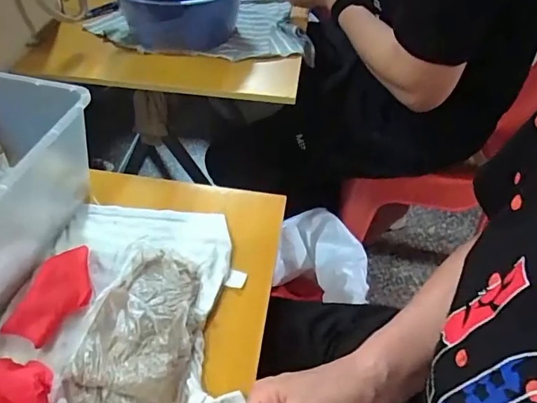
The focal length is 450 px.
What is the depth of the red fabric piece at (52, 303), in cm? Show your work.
Endpoints: (87, 247), (28, 341)
True span ≈ 11.2 cm
Span in pixels = √((87 - 28)² + (341 - 247)²) = 111 px
Depth = focal length · true span / span in pixels = 450 · 11.2 / 111 = 45.4 cm
